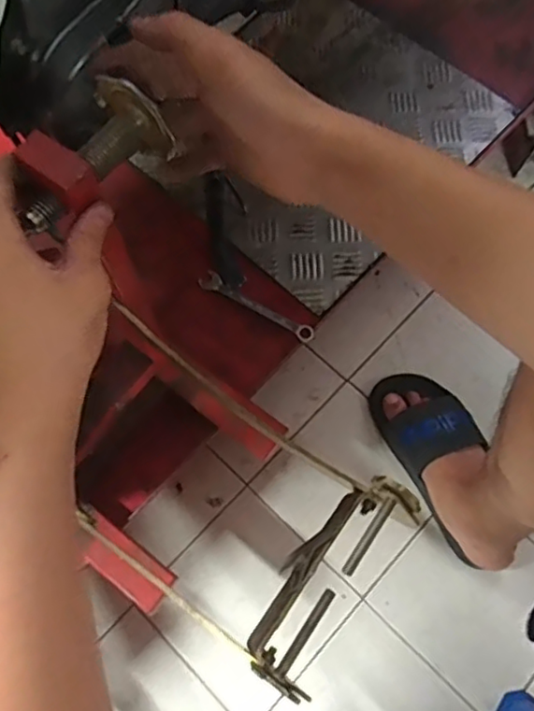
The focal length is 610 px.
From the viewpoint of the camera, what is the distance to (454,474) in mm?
723

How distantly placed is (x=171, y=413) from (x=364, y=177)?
39.7cm

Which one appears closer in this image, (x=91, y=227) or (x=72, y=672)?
(x=72, y=672)

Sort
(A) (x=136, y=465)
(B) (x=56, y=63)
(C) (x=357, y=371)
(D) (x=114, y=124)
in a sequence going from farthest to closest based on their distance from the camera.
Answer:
(C) (x=357, y=371)
(A) (x=136, y=465)
(B) (x=56, y=63)
(D) (x=114, y=124)

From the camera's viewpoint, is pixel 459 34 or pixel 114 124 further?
pixel 459 34

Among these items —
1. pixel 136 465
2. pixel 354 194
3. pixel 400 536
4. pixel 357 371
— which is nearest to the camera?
pixel 354 194

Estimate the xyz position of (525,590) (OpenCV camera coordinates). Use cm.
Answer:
(30.7, 27.9, 73.7)

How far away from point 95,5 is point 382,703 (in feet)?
2.476

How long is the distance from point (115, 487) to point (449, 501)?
0.377 meters

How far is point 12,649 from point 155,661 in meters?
0.581

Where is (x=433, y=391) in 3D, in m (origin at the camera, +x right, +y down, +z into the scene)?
(0.223, 0.049, 0.825)

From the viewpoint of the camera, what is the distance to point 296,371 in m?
0.858

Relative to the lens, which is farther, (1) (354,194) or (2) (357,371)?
(2) (357,371)

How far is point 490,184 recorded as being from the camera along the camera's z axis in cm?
28.7

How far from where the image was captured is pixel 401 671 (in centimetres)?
73.0

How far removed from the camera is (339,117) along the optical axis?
29.5 centimetres

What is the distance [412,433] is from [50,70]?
57.4cm

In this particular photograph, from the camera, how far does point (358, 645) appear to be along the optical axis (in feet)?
2.420

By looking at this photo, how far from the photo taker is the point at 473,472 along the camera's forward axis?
723 millimetres

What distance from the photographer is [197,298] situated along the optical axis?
703 mm

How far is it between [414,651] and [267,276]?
0.479 meters

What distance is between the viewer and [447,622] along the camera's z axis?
74.6 centimetres

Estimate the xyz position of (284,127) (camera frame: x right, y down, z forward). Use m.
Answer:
(0.009, -0.110, 0.292)
